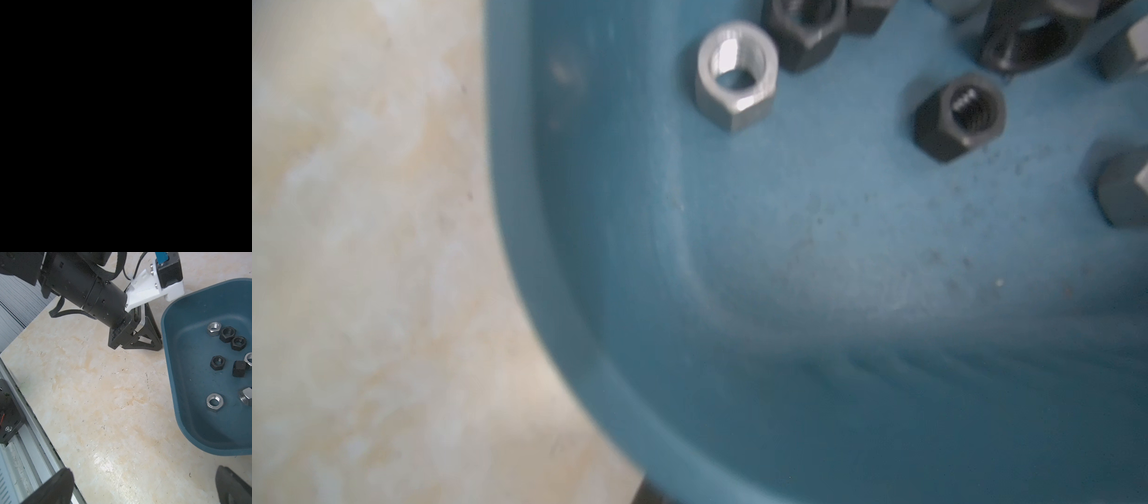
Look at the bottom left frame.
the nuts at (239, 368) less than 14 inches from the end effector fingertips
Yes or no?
Yes
